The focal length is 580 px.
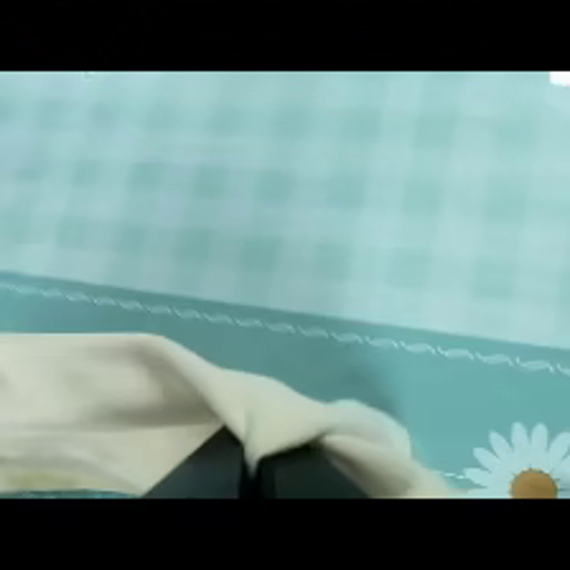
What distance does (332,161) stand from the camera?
655mm

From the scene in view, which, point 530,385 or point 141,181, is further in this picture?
point 141,181

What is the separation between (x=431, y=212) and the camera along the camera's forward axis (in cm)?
61.1

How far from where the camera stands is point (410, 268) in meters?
0.602

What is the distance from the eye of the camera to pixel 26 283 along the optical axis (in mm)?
723

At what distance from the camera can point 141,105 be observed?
73.9cm

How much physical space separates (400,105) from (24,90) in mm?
499

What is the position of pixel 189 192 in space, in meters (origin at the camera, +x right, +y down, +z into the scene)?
(-0.069, -0.149, 0.691)

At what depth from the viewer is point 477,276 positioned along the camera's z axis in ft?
1.911

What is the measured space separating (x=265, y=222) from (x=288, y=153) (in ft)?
0.284

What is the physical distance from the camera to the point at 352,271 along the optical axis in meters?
0.618

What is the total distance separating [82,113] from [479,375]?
0.578m

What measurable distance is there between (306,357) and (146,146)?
1.101 ft

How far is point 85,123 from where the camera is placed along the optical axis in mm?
754

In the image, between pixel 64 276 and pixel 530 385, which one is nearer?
pixel 530 385

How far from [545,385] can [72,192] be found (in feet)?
1.892

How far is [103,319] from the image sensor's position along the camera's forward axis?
683 millimetres

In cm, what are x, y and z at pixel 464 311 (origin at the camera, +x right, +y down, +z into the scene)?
(21.4, -0.6, 57.7)

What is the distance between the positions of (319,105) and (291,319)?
25.6 centimetres

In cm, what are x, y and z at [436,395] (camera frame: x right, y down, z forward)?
(18.2, 7.5, 56.5)
